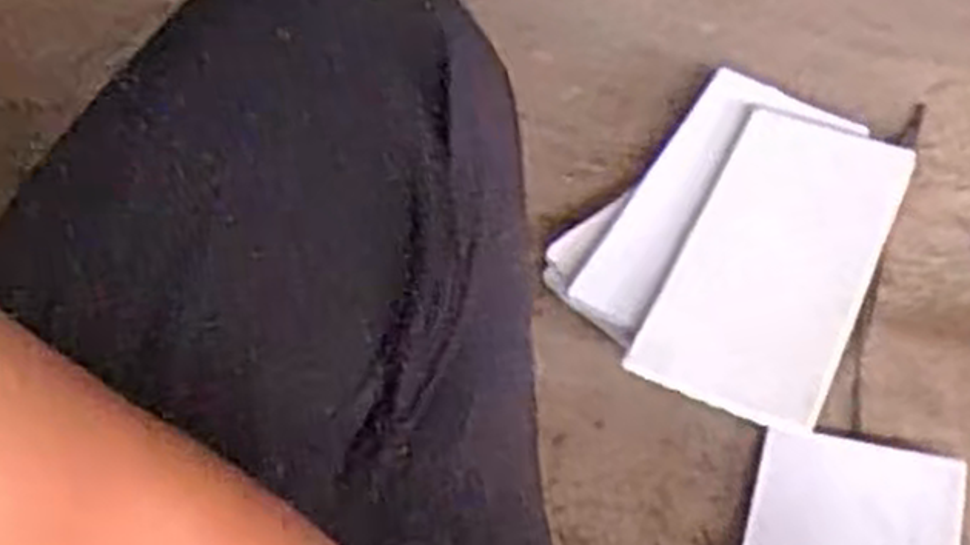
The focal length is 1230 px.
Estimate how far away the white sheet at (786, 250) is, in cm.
93.7
